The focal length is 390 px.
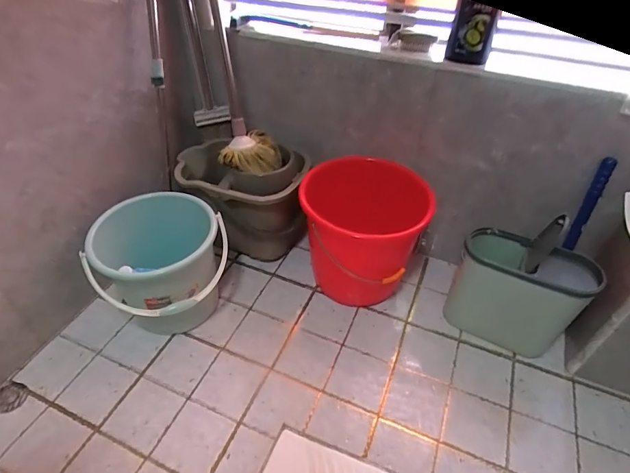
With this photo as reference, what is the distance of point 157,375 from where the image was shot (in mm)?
1012

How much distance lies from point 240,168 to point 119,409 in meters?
0.683

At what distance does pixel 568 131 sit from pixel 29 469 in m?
1.456

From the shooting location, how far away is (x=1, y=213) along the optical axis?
838 mm

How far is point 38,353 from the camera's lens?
40.93 inches

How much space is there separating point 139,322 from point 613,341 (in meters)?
1.254

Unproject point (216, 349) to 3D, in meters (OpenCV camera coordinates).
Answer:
(-0.267, 0.306, 1.059)

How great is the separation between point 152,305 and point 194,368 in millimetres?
199

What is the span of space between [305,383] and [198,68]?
3.176 ft

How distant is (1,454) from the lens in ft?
2.862

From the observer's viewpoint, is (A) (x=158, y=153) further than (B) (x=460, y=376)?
Yes

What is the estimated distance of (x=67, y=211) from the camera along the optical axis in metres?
0.940

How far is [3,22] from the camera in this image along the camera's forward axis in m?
0.833

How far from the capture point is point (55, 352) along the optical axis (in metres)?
1.054

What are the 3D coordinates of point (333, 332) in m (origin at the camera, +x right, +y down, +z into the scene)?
(0.052, 0.275, 1.115)

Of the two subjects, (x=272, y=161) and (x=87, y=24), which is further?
(x=272, y=161)

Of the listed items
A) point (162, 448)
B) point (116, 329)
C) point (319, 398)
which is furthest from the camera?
point (116, 329)

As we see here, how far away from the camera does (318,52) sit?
3.554ft

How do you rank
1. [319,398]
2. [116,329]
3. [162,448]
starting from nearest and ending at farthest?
[162,448] → [319,398] → [116,329]

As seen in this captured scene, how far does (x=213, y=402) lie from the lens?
0.957 m

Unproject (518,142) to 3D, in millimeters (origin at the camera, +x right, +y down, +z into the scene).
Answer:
(529, -244, 1012)

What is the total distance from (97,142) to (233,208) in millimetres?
399

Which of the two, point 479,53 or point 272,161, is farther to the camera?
point 272,161
